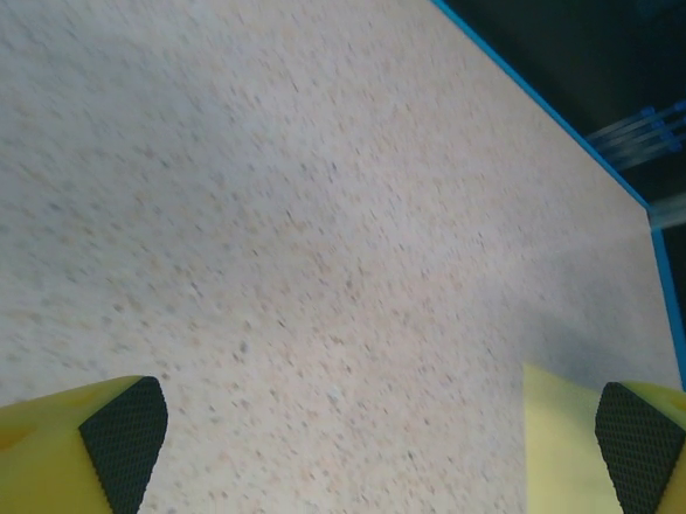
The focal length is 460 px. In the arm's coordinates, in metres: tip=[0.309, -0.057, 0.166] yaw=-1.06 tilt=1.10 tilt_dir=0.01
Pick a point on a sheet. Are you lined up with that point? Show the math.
Sheet: at (559, 444)
Where the gripper would land if it went straight down: (138, 418)
Gap right in the picture ~ 0.367 m
Gap up in the picture ~ -0.010 m
Picture right, in the arm's axes = (cos(yaw), sin(yaw)) = (cos(-1.06), sin(-1.06)) = (0.489, -0.872)
Picture up, in the arm's axes = (-sin(yaw), cos(yaw)) = (0.872, 0.489)
Move = gap right * picture right + gap up * picture up = 0.367 * (0.489, -0.872) + (-0.010) * (0.872, 0.489) = (0.171, -0.325) m
Goal = tip + move = (0.309, -0.057) + (0.171, -0.325) = (0.480, -0.382) m
Distance to move = sqrt(0.171**2 + (-0.325)**2) = 0.367 m
Lined up (within 0.02 m)? 0.367 >= 0.02, so no
